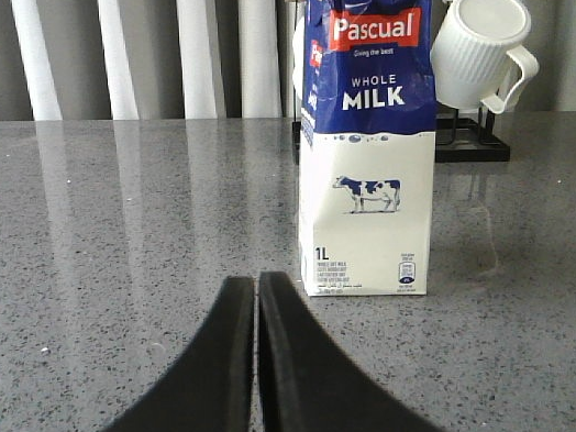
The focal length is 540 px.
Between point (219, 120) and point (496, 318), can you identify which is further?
point (219, 120)

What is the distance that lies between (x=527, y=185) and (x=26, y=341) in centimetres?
43.7

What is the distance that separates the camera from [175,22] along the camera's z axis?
2.481 ft

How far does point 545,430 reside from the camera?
0.25 m

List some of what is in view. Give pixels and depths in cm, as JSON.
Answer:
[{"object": "milk", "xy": [367, 133], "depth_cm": 29.2}]

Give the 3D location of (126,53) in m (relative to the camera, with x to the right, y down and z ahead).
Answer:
(-0.220, -0.223, 0.722)

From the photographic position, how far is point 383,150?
0.30 m

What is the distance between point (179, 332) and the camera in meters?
0.32

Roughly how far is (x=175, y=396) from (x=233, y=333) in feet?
0.06

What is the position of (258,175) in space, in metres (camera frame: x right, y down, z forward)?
(-0.030, -0.042, 0.554)

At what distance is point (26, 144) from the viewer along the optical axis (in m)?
0.66

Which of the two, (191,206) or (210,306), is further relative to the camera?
(191,206)

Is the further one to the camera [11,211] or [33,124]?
[33,124]

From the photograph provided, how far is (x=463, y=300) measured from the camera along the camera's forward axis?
342 mm

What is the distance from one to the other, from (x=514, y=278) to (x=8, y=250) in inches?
14.30

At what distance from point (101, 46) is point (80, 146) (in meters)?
0.20

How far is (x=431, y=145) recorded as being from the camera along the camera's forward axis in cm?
30.2

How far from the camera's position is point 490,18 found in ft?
1.65
